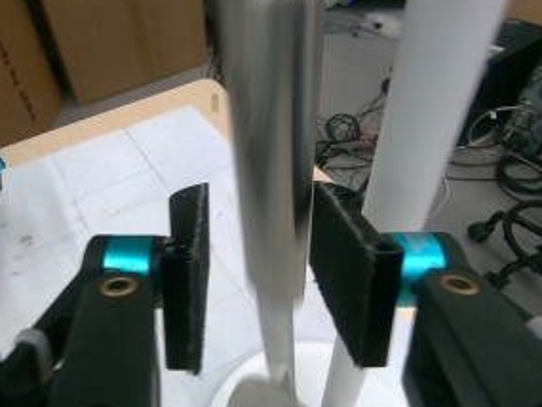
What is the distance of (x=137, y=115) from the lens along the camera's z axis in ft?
2.483

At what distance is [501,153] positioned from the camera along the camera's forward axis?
168.2 centimetres

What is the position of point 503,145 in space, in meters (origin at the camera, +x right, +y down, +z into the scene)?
(0.870, -0.220, 1.680)

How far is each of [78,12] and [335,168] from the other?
1.259 meters

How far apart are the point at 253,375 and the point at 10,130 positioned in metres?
1.505

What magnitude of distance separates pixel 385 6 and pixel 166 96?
2383 mm

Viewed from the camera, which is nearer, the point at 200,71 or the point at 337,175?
the point at 337,175

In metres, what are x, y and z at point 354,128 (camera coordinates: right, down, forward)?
(0.331, -0.304, 1.725)

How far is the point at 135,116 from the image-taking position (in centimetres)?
75.4

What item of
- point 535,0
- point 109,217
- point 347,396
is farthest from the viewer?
point 535,0

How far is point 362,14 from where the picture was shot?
2664 millimetres

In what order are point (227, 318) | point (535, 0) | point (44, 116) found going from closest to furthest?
point (227, 318) < point (44, 116) < point (535, 0)

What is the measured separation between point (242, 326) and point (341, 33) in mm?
2388

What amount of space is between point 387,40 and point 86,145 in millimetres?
2159

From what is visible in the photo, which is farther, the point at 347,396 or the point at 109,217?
the point at 109,217

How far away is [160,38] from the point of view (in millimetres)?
1995

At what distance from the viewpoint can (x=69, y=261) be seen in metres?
0.499

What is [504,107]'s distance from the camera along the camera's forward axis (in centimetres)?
153.2

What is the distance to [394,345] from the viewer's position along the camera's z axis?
432 mm

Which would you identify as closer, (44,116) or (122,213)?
(122,213)

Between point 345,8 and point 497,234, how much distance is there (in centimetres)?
192.9

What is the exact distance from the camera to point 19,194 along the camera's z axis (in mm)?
585

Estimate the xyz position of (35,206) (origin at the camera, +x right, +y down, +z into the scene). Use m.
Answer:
(-0.346, 0.004, 0.568)
